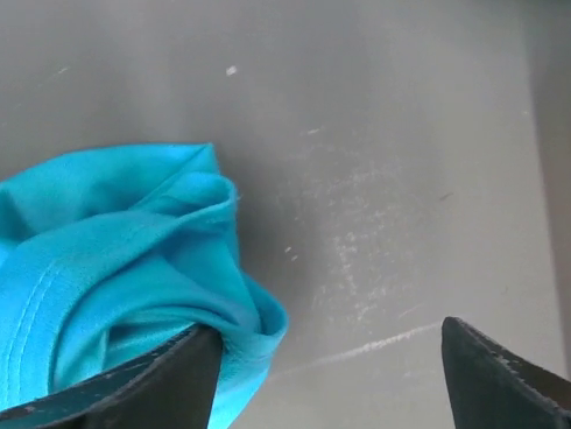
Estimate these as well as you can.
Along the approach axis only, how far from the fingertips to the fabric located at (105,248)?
0.021 m

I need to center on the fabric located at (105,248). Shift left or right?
Left

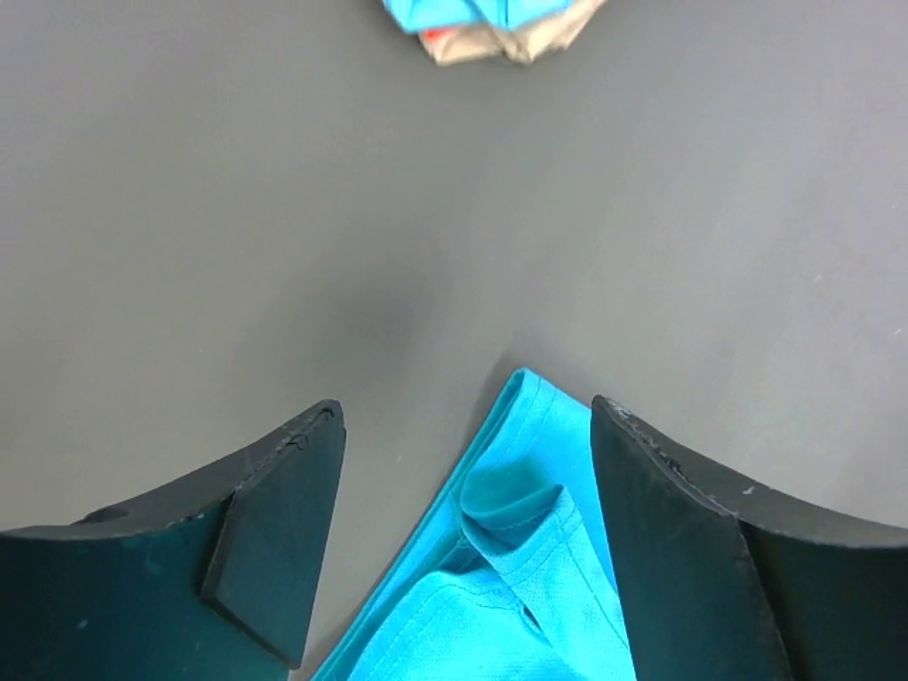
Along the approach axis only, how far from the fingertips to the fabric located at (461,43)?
0.193 m

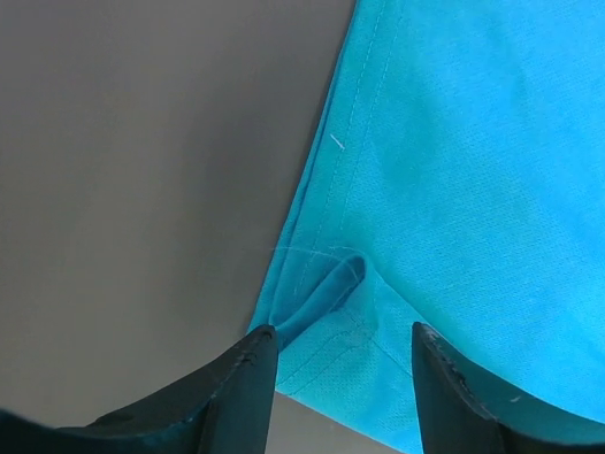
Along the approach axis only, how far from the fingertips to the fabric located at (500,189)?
0.068 m

